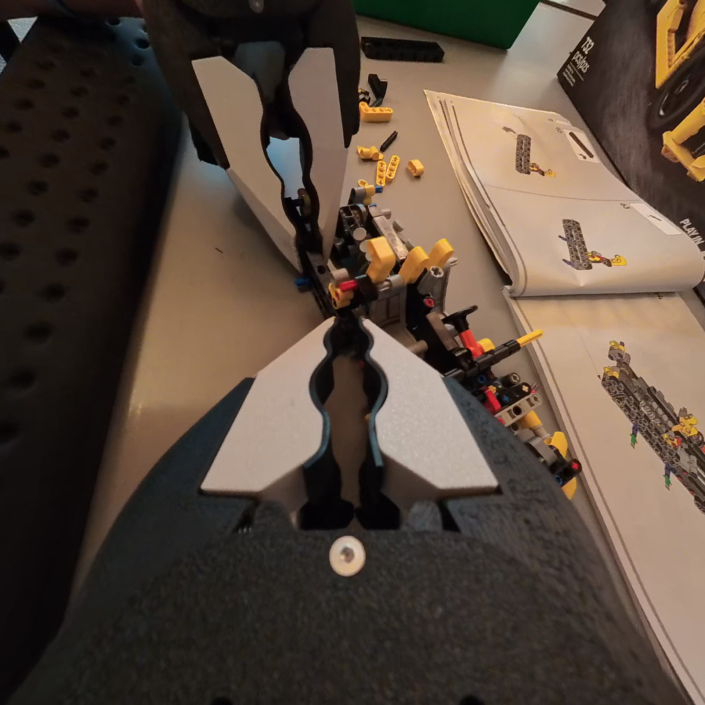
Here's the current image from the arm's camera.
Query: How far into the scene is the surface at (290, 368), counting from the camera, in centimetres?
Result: 10.0 centimetres.
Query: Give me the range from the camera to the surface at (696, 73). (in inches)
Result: 11.0 inches.
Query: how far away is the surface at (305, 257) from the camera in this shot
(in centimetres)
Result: 18.1 centimetres.
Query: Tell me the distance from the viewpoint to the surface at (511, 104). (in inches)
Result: 14.0 inches.
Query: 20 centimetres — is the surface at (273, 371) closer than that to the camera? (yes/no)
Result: Yes.
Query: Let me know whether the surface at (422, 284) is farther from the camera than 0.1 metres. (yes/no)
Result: Yes.
